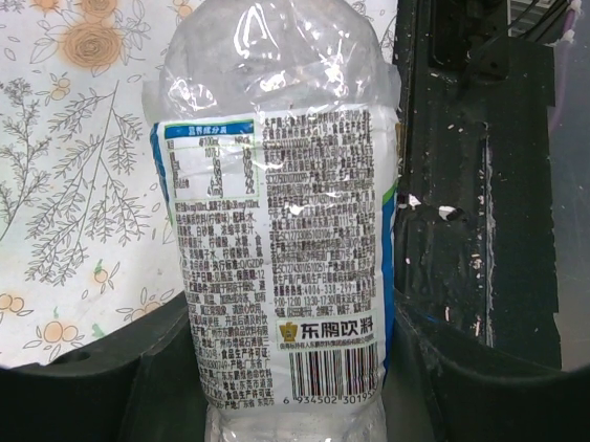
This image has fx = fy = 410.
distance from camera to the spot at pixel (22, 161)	28 cm
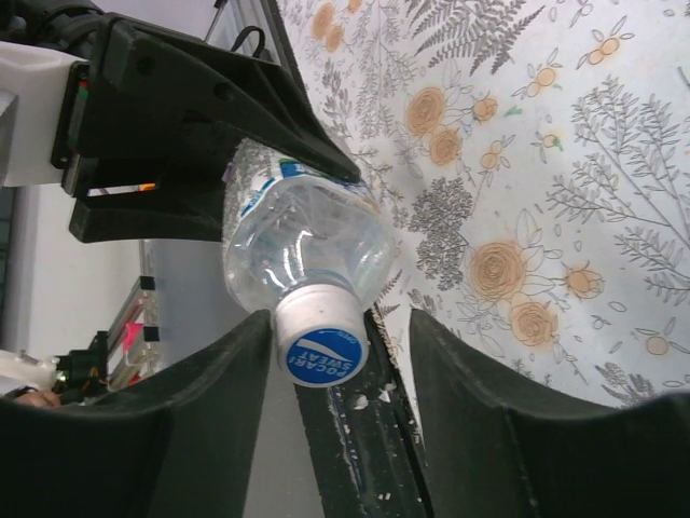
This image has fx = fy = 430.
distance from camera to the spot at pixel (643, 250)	22 cm
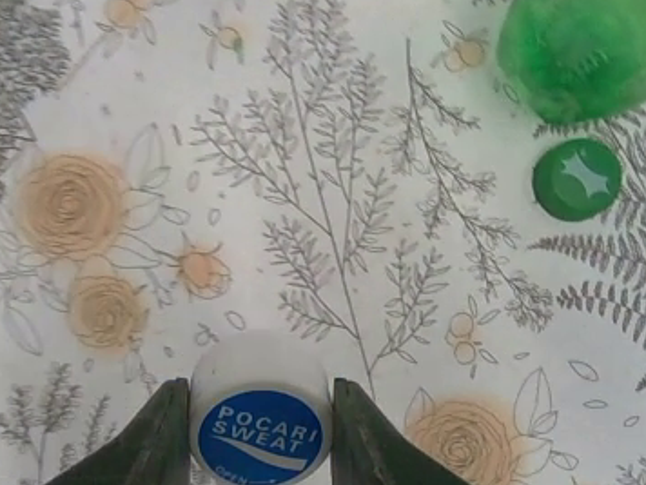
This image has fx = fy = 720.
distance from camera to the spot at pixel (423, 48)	29 cm
